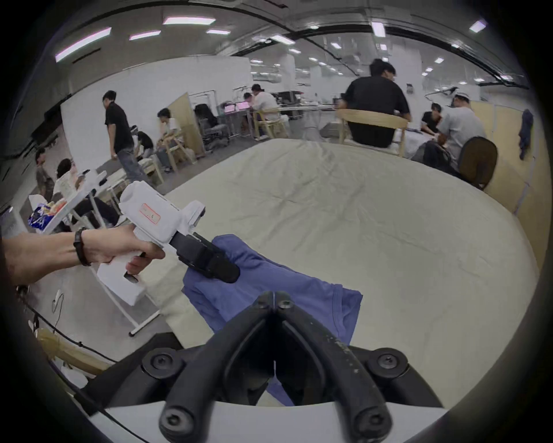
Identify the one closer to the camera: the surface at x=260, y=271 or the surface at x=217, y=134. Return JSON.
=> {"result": "surface at x=260, y=271"}
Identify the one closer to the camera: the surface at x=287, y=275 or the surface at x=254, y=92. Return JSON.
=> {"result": "surface at x=287, y=275"}
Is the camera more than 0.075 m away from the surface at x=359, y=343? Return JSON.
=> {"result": true}
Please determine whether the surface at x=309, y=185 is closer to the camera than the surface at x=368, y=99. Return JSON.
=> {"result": true}
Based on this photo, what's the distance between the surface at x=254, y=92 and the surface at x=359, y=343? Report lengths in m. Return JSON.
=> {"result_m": 3.684}
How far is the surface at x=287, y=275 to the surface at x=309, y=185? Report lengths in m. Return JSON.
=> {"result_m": 0.376}
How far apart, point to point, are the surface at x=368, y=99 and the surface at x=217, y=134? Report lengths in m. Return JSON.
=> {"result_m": 3.404}
